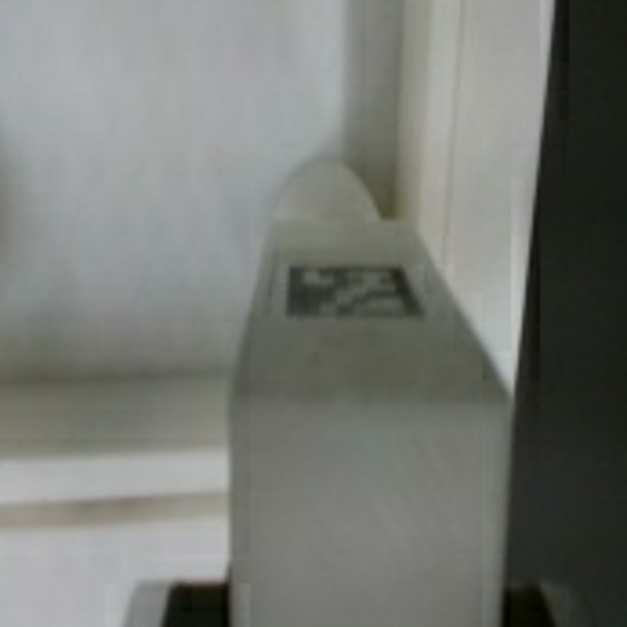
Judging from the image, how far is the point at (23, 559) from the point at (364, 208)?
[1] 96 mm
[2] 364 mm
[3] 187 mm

[1]

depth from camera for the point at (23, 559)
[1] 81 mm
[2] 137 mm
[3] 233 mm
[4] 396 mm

[2]

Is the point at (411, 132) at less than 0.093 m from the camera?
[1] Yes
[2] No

[2]

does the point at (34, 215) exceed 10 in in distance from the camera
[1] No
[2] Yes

[1]

